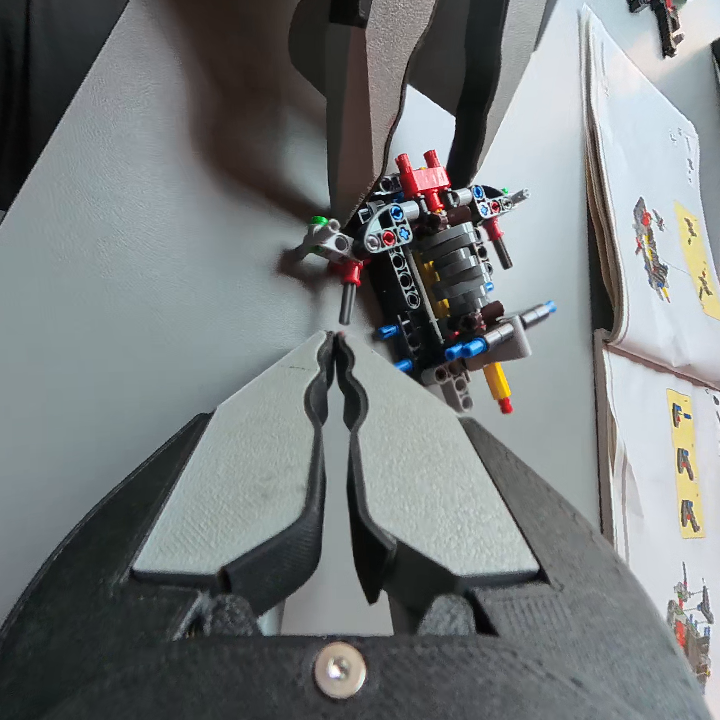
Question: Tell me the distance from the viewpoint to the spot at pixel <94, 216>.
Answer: It's about 0.125m away.

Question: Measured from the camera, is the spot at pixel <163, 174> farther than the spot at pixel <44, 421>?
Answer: yep

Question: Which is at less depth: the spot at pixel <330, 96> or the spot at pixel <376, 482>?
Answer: I'd say the spot at pixel <376, 482>.

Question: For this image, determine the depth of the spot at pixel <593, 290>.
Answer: Depth: 0.288m.

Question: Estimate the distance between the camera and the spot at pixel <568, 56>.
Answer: The camera is 0.320m from the spot at pixel <568, 56>.

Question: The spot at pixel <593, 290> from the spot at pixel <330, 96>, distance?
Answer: Best guess: 0.219m.

